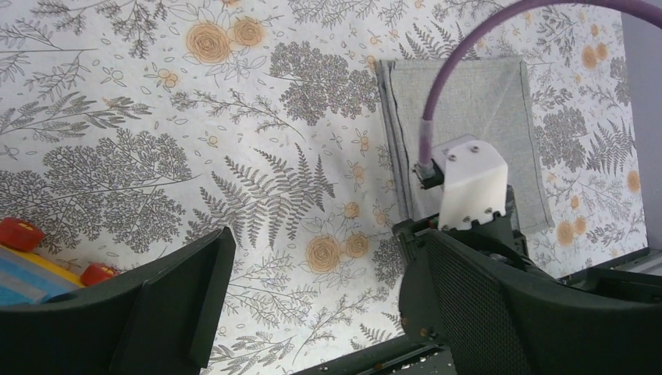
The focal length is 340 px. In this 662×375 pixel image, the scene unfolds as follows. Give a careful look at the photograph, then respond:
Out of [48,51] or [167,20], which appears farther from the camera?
[167,20]

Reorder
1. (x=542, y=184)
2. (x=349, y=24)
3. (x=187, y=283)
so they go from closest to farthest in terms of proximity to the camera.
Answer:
(x=187, y=283) → (x=349, y=24) → (x=542, y=184)

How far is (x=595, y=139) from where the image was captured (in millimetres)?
561

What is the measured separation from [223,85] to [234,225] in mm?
135

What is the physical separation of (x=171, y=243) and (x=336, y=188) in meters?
0.171

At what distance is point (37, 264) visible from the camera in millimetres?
237

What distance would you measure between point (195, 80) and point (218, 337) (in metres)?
0.242

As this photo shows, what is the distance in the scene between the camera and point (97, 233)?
27.7 centimetres

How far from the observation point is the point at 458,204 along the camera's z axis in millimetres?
261

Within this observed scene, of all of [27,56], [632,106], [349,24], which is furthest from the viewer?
[632,106]

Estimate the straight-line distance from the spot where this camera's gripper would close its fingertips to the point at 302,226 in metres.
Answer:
0.202

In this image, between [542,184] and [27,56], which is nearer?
[27,56]

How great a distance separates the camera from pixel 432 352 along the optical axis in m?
0.409

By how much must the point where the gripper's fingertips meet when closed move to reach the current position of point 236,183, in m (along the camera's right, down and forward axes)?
(-0.091, -0.026, 0.174)

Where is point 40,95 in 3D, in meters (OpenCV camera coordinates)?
(-0.234, -0.076, 0.266)

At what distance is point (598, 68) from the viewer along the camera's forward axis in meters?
0.574

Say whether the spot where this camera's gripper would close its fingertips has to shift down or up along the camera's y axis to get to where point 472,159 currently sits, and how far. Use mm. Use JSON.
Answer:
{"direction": "up", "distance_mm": 43}

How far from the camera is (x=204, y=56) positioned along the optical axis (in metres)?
0.317

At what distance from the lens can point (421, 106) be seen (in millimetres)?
412

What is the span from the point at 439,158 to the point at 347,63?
175mm

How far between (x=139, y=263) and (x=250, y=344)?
128 millimetres

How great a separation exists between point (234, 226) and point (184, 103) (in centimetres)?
12.3

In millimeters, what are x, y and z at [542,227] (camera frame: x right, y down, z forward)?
(313, 55, 497)

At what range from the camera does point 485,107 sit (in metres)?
0.461

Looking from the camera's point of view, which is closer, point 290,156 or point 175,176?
point 175,176

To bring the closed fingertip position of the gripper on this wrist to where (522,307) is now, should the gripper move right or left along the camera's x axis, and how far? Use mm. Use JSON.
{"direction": "right", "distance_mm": 44}

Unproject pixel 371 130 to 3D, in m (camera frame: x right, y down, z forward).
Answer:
(0.044, -0.069, 0.387)
